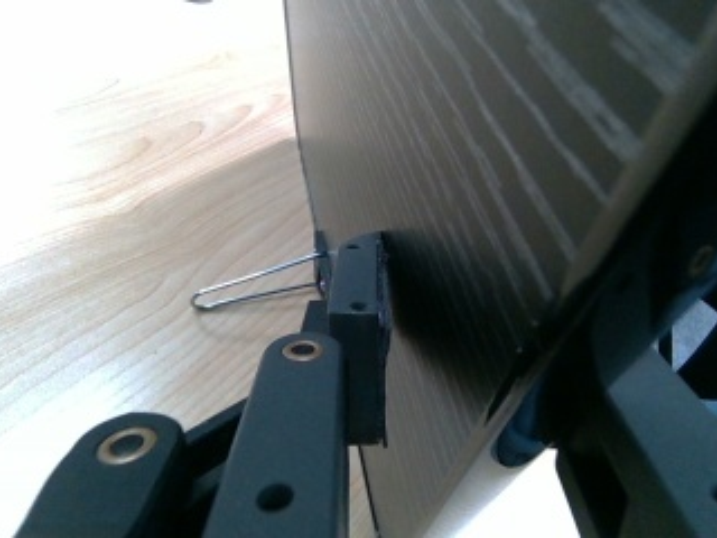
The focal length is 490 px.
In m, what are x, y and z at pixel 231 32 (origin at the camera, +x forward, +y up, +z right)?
(0.444, 0.214, -0.114)

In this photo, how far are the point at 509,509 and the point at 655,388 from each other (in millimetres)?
207

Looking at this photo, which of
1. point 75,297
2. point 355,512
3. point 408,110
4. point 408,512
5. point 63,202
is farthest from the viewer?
point 63,202

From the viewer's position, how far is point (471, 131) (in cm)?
6.6

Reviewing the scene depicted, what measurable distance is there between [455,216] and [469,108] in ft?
0.052

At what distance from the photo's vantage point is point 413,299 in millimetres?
98

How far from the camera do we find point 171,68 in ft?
1.242

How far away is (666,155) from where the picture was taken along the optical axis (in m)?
0.036

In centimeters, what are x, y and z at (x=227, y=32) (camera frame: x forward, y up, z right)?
(44.2, 21.3, -11.7)

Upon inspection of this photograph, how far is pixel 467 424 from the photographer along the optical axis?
7.7 centimetres

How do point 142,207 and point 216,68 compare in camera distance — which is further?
point 216,68

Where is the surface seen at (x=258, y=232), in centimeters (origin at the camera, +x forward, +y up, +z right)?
(30.2, 2.3, -6.1)

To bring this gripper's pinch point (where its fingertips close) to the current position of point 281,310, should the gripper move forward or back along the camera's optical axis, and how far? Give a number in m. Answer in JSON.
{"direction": "forward", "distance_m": 0.159}

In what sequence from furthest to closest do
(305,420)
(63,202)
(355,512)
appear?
(63,202), (355,512), (305,420)

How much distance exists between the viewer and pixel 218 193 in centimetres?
31.0

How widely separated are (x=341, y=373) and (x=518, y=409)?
0.081 ft

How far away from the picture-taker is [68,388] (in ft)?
0.686

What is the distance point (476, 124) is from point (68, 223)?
0.258m

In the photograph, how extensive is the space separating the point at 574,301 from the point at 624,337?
11mm

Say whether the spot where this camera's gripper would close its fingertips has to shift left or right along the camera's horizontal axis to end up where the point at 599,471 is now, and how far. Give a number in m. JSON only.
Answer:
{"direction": "right", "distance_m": 0.019}

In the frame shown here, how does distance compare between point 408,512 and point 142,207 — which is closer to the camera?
point 408,512

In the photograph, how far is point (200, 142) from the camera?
1.099 feet

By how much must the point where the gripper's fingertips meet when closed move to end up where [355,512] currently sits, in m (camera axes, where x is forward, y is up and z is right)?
(0.101, -0.104, -0.016)

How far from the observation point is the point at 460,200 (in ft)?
0.234

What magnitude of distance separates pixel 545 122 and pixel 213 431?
60 millimetres

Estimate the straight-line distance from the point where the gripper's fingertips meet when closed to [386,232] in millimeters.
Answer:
17

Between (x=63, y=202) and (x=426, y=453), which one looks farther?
(x=63, y=202)
